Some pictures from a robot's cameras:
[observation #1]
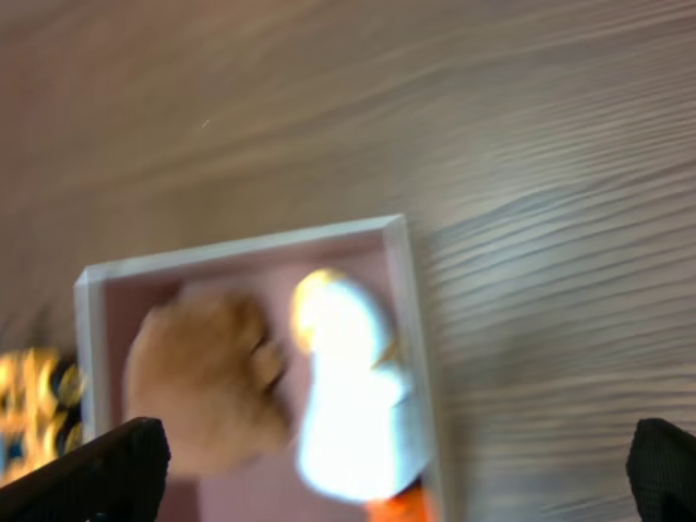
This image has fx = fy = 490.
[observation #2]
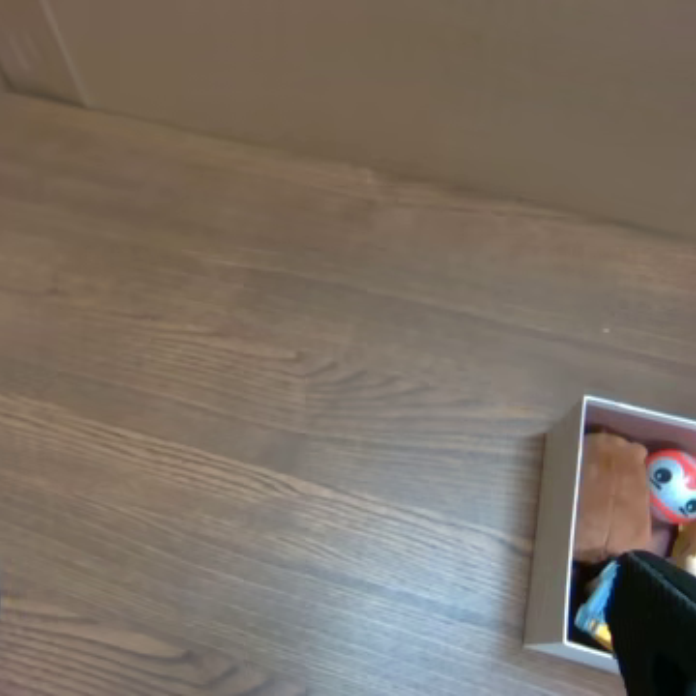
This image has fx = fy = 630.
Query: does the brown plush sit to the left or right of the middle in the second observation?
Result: right
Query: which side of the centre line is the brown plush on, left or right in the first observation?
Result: left
